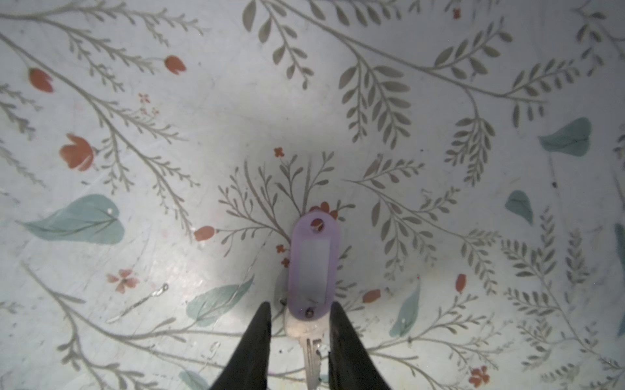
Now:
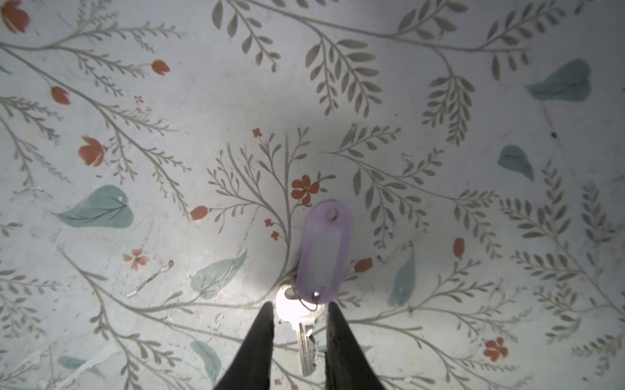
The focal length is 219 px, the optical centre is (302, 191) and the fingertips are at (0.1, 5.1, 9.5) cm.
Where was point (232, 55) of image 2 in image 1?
[261, 64]
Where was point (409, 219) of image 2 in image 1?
[420, 254]
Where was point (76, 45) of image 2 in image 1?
[68, 21]
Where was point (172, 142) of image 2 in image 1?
[181, 152]
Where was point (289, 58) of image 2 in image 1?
[322, 77]
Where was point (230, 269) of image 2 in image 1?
[234, 295]
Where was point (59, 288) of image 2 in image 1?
[19, 310]
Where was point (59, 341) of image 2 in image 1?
[15, 371]
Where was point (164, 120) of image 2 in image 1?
[173, 126]
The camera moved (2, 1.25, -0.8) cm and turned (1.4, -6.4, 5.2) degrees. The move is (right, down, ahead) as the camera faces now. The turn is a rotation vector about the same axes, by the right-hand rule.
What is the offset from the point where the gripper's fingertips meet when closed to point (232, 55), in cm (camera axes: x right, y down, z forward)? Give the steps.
Match in image 1: (261, 64)
Lens distortion: small
Corrected for the turn = (261, 64) rotated by (-1.4, 6.4, -5.2) degrees = (276, 76)
Parallax in x = 276 - 232 = 44 px
Pixels from centre = 276 - 302 = -26 px
Depth = (focal length · move right - pixels from centre · move ahead) / parallax = (219 · 2 - (-26) · (-0.8)) / 44 = (438 - 20.8) / 44 = 417.2 / 44 = 9.5 cm
Right of the camera ≈ -3.0 cm
Down from the camera ≈ -5.5 cm
From the fingertips = (right, down, depth) - fingertips = (-3.0, -5.5, 9.5) - (0.1, 5.1, 9.5) = (-3.1, -10.6, 0.0) cm
Between the fingers? no
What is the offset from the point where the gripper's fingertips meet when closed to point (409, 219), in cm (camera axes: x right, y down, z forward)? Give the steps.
Match in image 1: (420, 254)
Lens distortion: small
Corrected for the turn = (420, 254) rotated by (-1.4, 6.4, -5.2) degrees = (461, 252)
Parallax in x = 461 - 409 = 52 px
Pixels from centre = 461 - 302 = 159 px
Depth = (focal length · move right - pixels from centre · move ahead) / parallax = (219 · 2 - 159 · (-0.8)) / 52 = (438 - (-127.2)) / 52 = 565.2 / 52 = 10.9 cm
Right of the camera = (x - centre x) · depth / focal length = (409 - 302) · 10.9 / 219 = 5.3 cm
Down from the camera = (y - centre y) · depth / focal length = (219 - 191) · 10.9 / 219 = 1.4 cm
From the fingertips = (right, down, depth) - fingertips = (5.3, 1.4, 10.9) - (0.1, 5.1, 9.5) = (5.2, -3.7, 1.4) cm
Between the fingers? no
